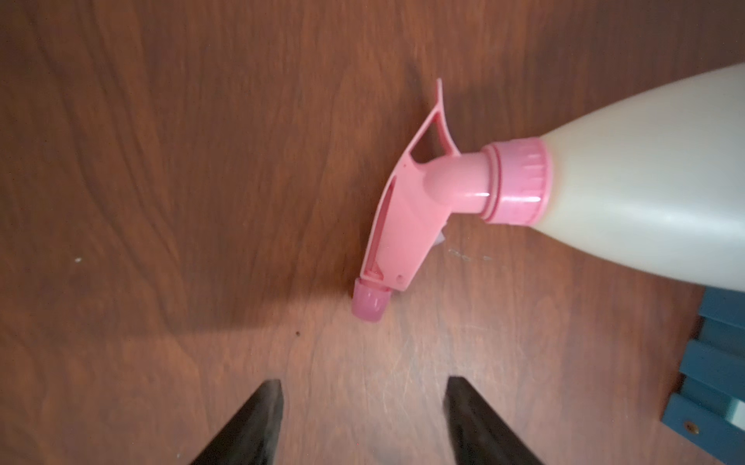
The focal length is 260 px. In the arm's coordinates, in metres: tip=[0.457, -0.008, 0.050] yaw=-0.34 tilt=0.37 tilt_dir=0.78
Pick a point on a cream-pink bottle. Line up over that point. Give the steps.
Cream-pink bottle: pixel (629, 183)
Spot straight below the gripper: (355, 341)
Error right in the image ≈ 0.082 m
Error up in the image ≈ 0.068 m
Image right, in the arm's axes = (cos(yaw), sin(yaw)) = (cos(-0.34), sin(-0.34)) = (0.943, -0.333)
Image up, in the arm's axes = (-sin(yaw), cos(yaw)) = (0.333, 0.943)
Move = error right · image right + error up · image up = 0.082 · (0.943, -0.333) + 0.068 · (0.333, 0.943) = (0.100, 0.037) m
New position = tip + move = (0.457, -0.008) + (0.100, 0.037) = (0.557, 0.029) m
Distance to move = √(0.100² + 0.037²) = 0.107 m
Lined up to begin with (within 0.02 m)? 0.107 ≥ 0.02, so no
